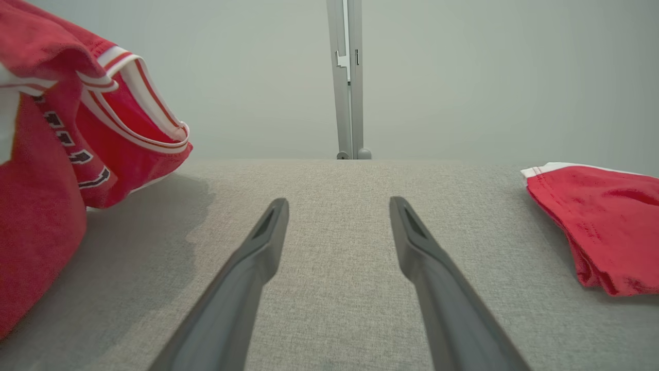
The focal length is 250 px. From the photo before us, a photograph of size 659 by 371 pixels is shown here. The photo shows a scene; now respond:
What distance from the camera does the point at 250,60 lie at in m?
0.663

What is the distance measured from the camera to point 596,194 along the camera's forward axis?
208mm

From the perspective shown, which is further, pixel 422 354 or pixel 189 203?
pixel 189 203

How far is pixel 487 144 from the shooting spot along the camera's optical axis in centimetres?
67.5

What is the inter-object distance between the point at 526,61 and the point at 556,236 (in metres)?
0.523

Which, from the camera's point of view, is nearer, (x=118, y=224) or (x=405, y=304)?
(x=405, y=304)

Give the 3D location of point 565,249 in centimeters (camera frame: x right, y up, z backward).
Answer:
(21.2, -5.8, -21.9)

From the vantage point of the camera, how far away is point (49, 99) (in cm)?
15.9

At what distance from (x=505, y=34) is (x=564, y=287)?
22.89 inches

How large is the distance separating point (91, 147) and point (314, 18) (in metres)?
0.550

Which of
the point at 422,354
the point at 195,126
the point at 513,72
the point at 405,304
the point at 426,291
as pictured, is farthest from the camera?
the point at 195,126

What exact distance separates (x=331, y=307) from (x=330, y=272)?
0.031 meters

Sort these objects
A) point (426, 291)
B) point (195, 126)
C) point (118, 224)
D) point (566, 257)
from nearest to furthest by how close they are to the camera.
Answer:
point (426, 291) → point (566, 257) → point (118, 224) → point (195, 126)

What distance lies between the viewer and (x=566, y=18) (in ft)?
1.655

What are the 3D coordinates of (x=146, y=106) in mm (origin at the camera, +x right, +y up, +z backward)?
(-160, 68, -220)

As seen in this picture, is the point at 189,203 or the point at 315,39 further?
the point at 315,39

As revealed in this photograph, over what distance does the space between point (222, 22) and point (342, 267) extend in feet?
2.252

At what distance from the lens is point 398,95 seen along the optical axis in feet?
2.149

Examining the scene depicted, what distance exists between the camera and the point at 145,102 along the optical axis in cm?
21.8

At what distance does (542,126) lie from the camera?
2.047 ft

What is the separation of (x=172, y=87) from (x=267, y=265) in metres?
0.853

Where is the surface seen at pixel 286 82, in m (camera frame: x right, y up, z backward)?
(-0.112, 0.274, -0.677)

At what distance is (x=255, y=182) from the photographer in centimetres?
36.1
